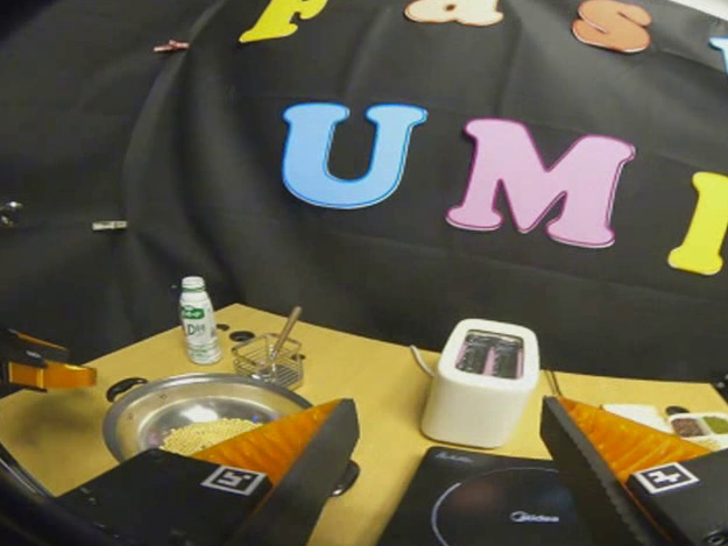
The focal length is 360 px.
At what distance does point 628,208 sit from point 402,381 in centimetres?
61.5

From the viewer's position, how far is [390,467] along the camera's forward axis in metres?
0.376

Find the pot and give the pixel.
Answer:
(197,418)

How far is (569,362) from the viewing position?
0.708 metres

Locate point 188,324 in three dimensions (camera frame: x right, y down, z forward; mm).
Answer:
(-323, 97, 559)

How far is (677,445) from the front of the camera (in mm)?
62

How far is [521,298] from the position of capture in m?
0.715

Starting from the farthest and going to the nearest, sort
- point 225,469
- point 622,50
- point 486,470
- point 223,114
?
1. point 223,114
2. point 622,50
3. point 486,470
4. point 225,469

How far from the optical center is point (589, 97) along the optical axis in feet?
1.780

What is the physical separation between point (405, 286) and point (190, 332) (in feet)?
1.611

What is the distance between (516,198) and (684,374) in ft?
2.342

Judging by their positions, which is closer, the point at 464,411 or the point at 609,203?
the point at 464,411

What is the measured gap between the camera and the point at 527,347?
438mm

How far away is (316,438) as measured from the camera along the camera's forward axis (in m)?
0.111

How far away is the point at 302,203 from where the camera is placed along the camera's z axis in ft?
2.806

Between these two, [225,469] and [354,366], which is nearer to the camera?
[225,469]

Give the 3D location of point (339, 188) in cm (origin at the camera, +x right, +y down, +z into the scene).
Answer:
(-6.5, -22.5, 81.2)

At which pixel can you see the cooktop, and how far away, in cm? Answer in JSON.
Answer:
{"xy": [506, 523], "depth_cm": 22.9}

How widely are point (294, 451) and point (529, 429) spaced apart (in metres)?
0.480
